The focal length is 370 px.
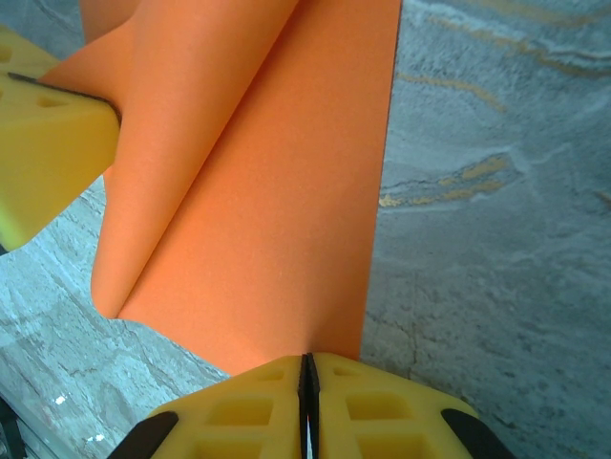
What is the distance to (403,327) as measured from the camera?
0.250 ft

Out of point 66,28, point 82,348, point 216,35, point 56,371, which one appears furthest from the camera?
point 56,371

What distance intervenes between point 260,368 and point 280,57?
64 mm

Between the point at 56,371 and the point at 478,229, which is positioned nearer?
the point at 478,229

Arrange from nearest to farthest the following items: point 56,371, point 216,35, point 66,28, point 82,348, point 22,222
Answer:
point 216,35, point 22,222, point 66,28, point 82,348, point 56,371

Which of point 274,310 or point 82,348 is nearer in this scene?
point 274,310

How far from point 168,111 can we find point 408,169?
0.05 metres

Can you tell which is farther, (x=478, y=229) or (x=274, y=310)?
(x=274, y=310)

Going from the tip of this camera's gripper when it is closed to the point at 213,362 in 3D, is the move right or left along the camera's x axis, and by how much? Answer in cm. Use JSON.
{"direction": "left", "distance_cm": 3.1}

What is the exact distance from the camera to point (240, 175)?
8.7cm

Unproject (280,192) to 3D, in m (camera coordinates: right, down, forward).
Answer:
(-0.006, -0.008, 0.083)

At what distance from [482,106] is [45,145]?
92mm

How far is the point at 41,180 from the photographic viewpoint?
88 mm

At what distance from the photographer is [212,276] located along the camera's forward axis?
0.342 feet

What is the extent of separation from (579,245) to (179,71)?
7.2 cm

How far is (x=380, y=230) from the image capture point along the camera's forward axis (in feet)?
0.24

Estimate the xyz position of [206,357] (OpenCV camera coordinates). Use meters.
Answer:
(-0.032, 0.041, 0.119)

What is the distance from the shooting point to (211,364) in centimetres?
11.9

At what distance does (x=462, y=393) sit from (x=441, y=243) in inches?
1.22

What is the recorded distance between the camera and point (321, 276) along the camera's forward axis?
0.08 m

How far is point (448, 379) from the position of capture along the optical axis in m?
0.07

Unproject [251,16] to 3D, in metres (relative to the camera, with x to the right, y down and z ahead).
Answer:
(-0.009, -0.035, 0.061)

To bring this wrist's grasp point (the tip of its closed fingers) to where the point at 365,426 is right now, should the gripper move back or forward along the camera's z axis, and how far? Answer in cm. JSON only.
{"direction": "back", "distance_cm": 3.5}

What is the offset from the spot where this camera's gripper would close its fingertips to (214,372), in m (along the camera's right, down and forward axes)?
(-0.031, 0.011, 0.027)

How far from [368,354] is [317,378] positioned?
0.01m

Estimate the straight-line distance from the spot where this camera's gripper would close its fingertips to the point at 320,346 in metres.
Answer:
0.008

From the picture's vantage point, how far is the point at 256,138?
81 mm
